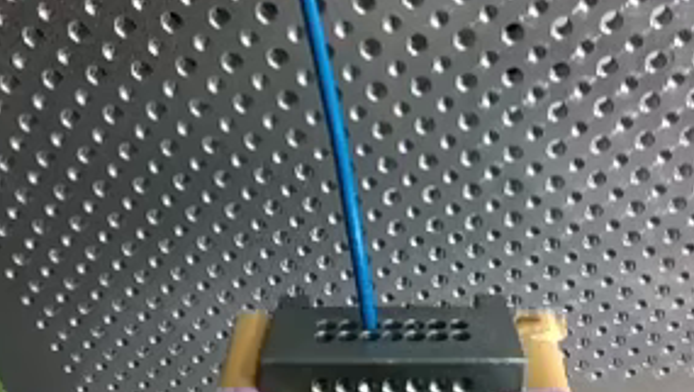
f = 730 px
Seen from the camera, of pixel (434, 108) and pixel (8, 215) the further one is pixel (8, 215).
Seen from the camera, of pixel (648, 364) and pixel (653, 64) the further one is pixel (648, 364).
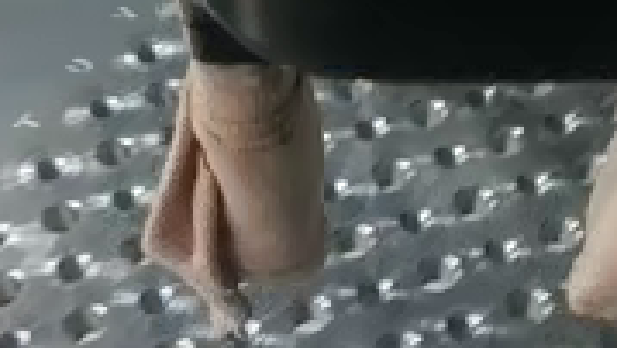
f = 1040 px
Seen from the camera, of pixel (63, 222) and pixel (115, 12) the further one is pixel (115, 12).
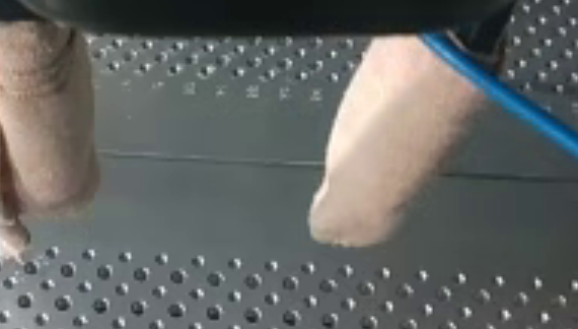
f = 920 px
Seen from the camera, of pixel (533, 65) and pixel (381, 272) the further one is pixel (533, 65).
